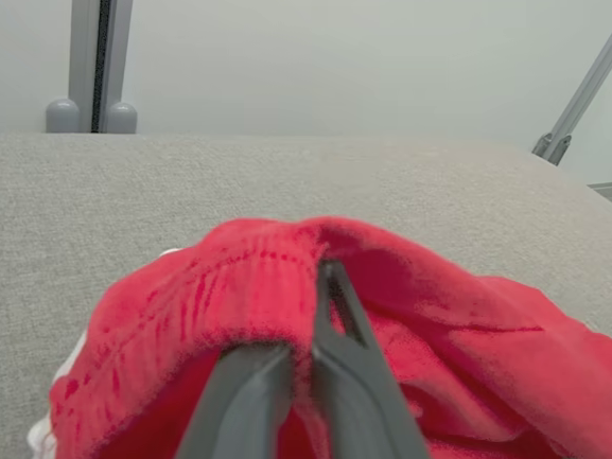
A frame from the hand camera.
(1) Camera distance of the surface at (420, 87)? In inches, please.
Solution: About 36.8 in from the camera.
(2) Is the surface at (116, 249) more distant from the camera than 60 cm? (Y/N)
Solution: N
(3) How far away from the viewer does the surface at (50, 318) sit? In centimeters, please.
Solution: I'd say 22.8 cm.
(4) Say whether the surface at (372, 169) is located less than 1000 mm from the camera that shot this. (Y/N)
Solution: Y
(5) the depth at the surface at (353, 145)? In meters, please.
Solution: About 0.508 m from the camera.
